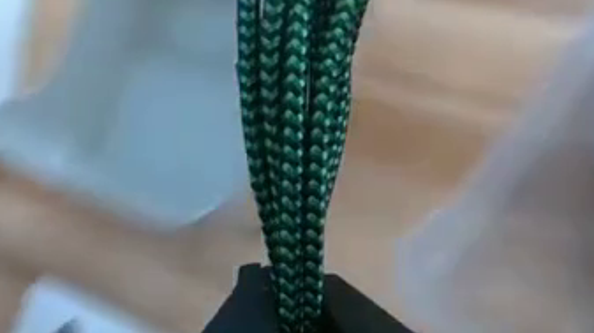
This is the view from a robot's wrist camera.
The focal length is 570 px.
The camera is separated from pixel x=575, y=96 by 26.8 centimeters.
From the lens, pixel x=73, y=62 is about 29.7 centimeters away.
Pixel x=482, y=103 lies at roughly 27.9 centimeters from the camera.
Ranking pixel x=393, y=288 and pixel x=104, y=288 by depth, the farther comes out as pixel x=104, y=288.
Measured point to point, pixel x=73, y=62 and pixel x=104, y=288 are 12.5 centimeters apart.
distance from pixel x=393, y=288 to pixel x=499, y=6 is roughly 14.4 centimeters
